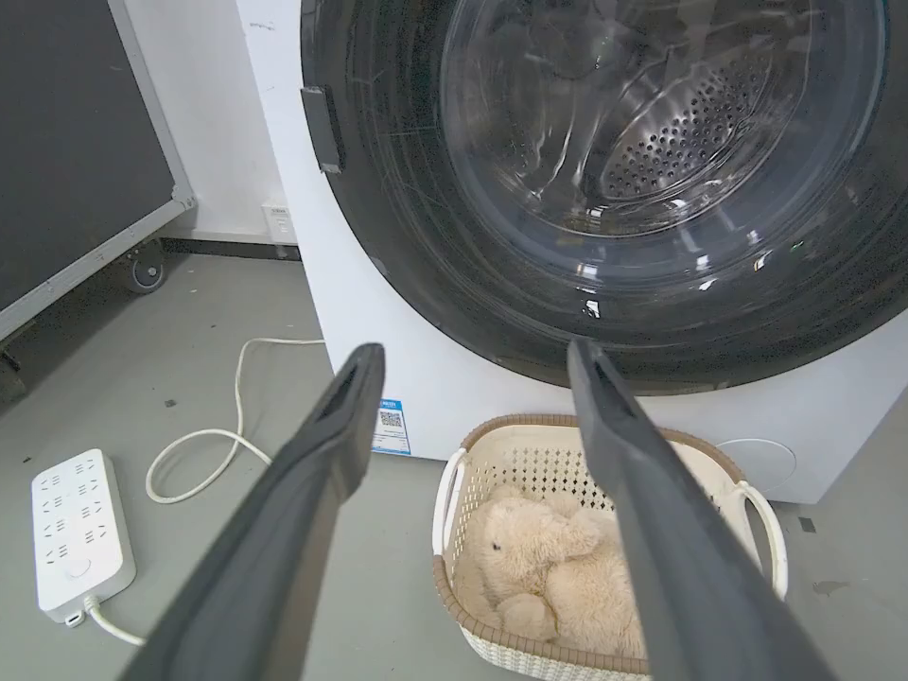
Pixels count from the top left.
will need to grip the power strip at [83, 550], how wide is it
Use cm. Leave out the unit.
11.1
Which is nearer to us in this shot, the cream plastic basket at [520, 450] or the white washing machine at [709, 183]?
white washing machine
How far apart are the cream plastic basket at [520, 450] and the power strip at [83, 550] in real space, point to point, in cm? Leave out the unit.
55.1
